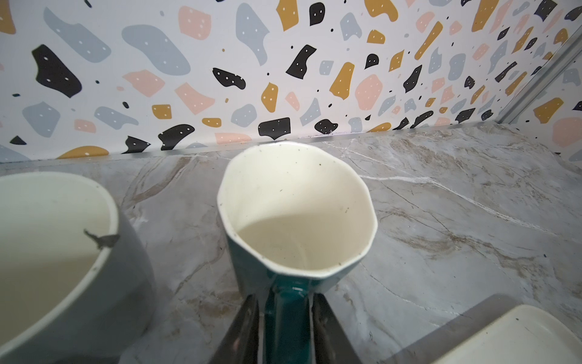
In the gripper's forward direction, the gap from the tips to the teal mug located at <289, 171> measures 7 cm.
Aligning the claw with the teal mug located at <289, 171> in the end effector's frame takes 0 cm to the right and 3 cm up.
